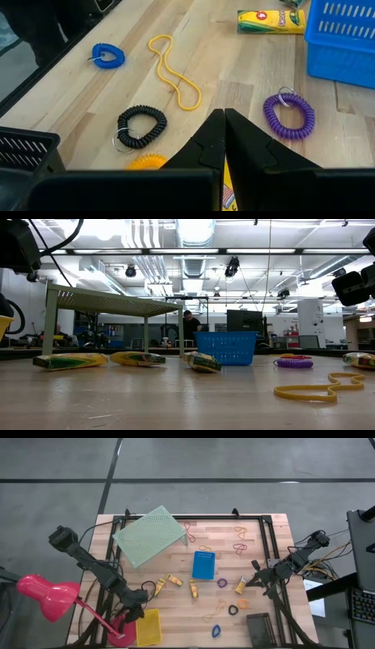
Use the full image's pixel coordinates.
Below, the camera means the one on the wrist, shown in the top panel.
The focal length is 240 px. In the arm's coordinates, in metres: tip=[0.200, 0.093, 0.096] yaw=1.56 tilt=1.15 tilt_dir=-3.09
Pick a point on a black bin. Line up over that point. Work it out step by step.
Black bin: pixel (12, 148)
Spot straight below the gripper: (238, 204)
Offset right in the image ~ -0.194 m
Offset up in the image ~ 0.038 m
Image right, in the arm's axes = (cos(yaw), sin(yaw)) = (cos(1.56), sin(1.56)) = (0.011, 1.000)
Image up, in the arm's axes = (-sin(yaw), cos(yaw)) = (-1.000, 0.011)
Move = offset right * image right + offset up * image up = -0.194 * (0.011, 1.000) + 0.038 * (-1.000, 0.011) = (-0.040, -0.194) m
Goal = tip + move = (0.200, 0.093) + (-0.040, -0.194) = (0.160, -0.101) m
Length of the move = sqrt((-0.040)**2 + (-0.194)**2) = 0.198 m
Lined up already (within 0.02 m)? 0.198 >= 0.02, so no
